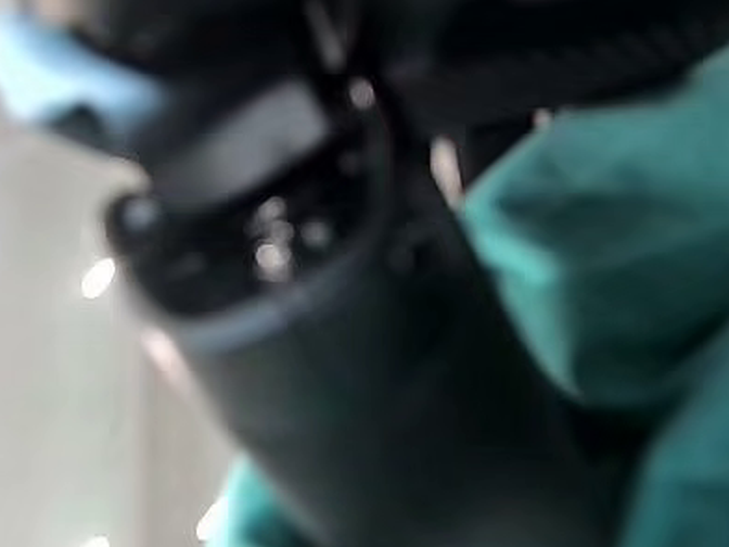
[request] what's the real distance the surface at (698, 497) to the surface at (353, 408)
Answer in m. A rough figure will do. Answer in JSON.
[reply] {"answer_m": 0.05}
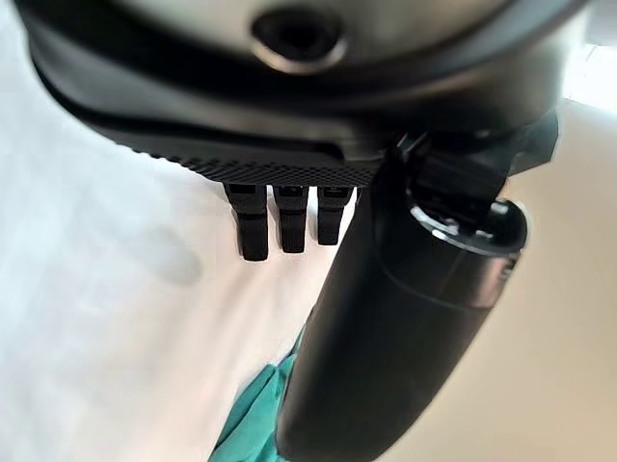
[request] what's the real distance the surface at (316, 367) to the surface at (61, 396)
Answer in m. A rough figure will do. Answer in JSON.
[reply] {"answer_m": 0.18}
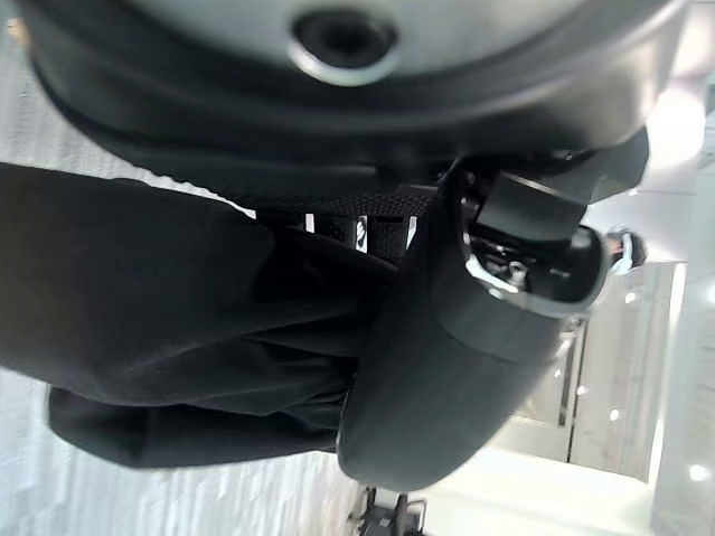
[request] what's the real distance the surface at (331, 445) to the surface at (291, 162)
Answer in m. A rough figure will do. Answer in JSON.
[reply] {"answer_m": 0.08}
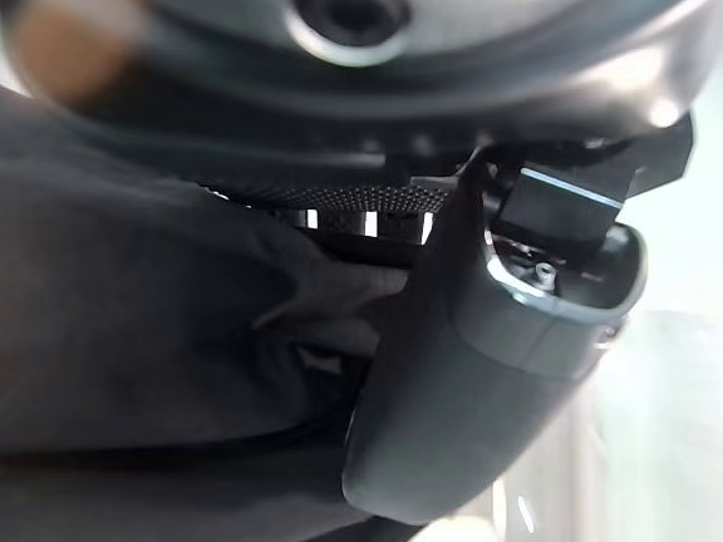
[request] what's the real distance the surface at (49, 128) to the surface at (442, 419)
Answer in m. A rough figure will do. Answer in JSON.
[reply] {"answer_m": 0.12}
